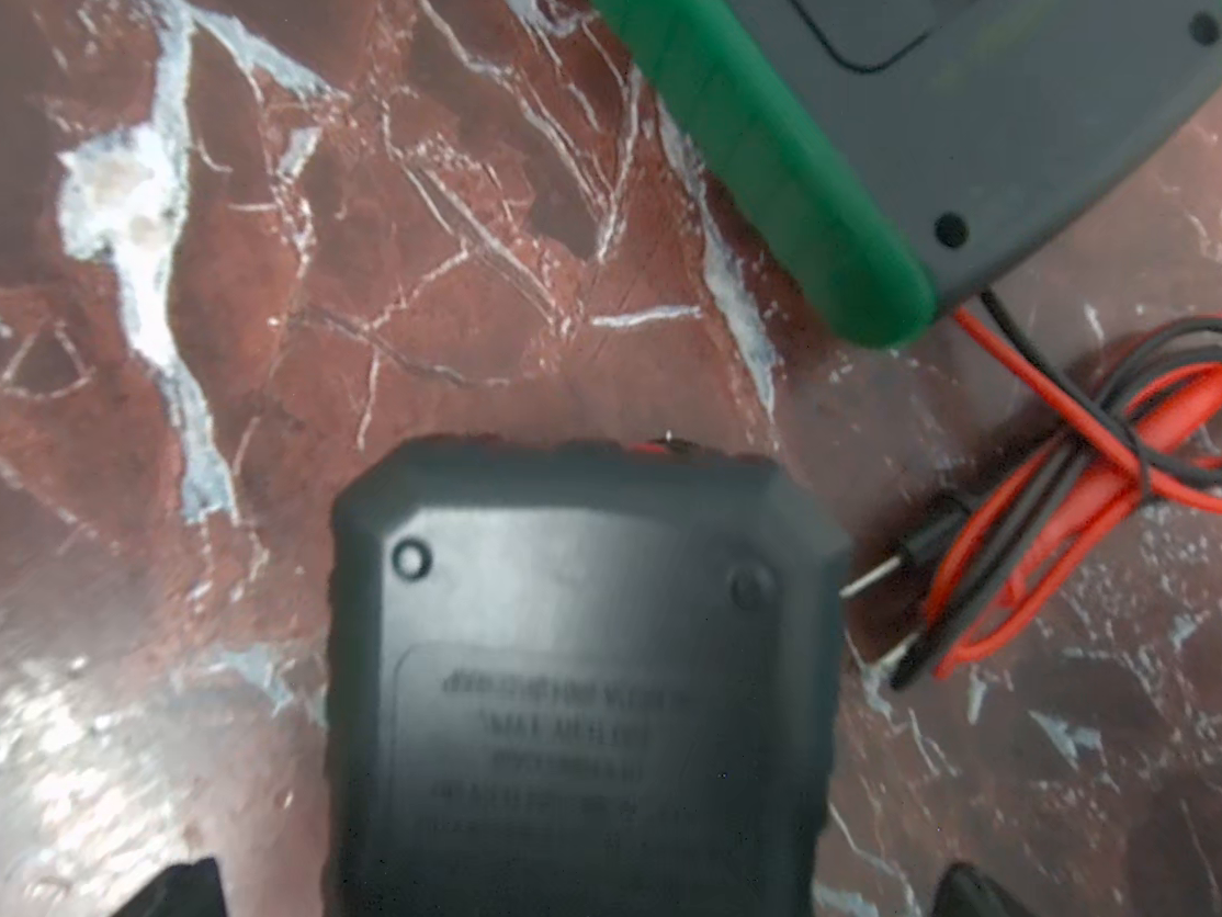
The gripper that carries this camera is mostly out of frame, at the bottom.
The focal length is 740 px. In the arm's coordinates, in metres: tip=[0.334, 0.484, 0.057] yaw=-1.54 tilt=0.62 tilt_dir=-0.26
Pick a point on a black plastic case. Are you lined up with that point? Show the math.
Black plastic case: at (588, 601)
Spot straight below the gripper: (570, 901)
Offset right in the picture ≈ -0.001 m
Offset up in the picture ≈ 0.036 m
Picture right, in the arm's axes = (cos(yaw), sin(yaw)) = (cos(-1.54), sin(-1.54)) = (0.031, -1.000)
Picture up, in the arm's axes = (-sin(yaw), cos(yaw)) = (1.000, 0.031)
Move = offset right · picture right + offset up · picture up = -0.001 · (0.031, -1.000) + 0.036 · (1.000, 0.031) = (0.036, 0.002) m
Goal = tip + move = (0.334, 0.484) + (0.036, 0.002) = (0.370, 0.486) m
Length of the move = √(0.036² + 0.002²) = 0.036 m
Lined up (within 0.02 m)? 0.036 ≥ 0.02, so no
